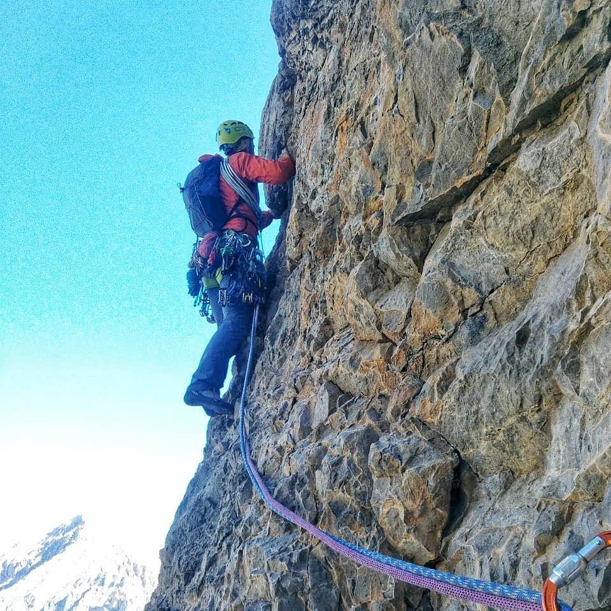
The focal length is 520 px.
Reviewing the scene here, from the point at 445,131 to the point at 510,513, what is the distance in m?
2.30

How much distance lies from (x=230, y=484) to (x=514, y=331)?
368cm

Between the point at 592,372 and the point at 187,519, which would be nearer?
the point at 592,372

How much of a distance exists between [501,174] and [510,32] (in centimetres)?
80

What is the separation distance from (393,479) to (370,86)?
3.31 meters

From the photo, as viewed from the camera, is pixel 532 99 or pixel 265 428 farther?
pixel 265 428

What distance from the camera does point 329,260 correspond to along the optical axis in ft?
16.5

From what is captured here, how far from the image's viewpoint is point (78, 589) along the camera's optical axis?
5716 centimetres

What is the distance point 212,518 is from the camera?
213 inches

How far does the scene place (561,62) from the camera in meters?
2.63

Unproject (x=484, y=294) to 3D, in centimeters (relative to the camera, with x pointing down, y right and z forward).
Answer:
(-6, 107, 310)

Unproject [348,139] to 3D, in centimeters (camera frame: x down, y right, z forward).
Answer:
(-151, 39, 471)

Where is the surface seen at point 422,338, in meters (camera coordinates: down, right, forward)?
(0.22, 0.78, 3.47)

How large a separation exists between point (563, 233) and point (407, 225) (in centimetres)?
116

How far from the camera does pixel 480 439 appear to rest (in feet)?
9.30

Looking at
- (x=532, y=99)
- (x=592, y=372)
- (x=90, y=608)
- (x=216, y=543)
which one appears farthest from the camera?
(x=90, y=608)

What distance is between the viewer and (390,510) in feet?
10.1

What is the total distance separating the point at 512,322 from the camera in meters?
2.86

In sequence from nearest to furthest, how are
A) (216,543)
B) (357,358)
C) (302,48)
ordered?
(357,358), (216,543), (302,48)

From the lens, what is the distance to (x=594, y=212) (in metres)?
2.57

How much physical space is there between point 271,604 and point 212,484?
2500 millimetres

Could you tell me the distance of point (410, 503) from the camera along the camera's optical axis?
2959 millimetres

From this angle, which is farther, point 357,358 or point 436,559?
point 357,358
